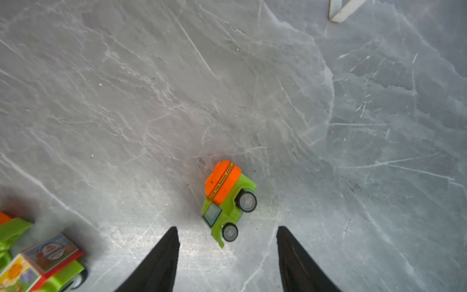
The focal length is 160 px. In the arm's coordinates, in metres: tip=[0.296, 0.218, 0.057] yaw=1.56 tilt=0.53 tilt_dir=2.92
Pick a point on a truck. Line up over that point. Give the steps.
Truck: at (229, 202)
Spot straight below the gripper: (225, 221)
Error right in the image ≈ 0.002 m
Error up in the image ≈ 0.012 m
Image right, in the arm's axes = (cos(yaw), sin(yaw)) = (cos(1.56), sin(1.56)) = (0.011, 1.000)
Image up, in the arm's axes = (-sin(yaw), cos(yaw)) = (-1.000, 0.011)
Move = error right · image right + error up · image up = 0.002 · (0.011, 1.000) + 0.012 · (-1.000, 0.011) = (-0.012, 0.002) m
New position = tip + move = (0.296, 0.218) + (-0.012, 0.002) = (0.284, 0.220) m
Distance to move = √((-0.012)² + 0.002²) = 0.012 m
Lined up before moving (within 0.02 m)? 0.012 < 0.02, so yes
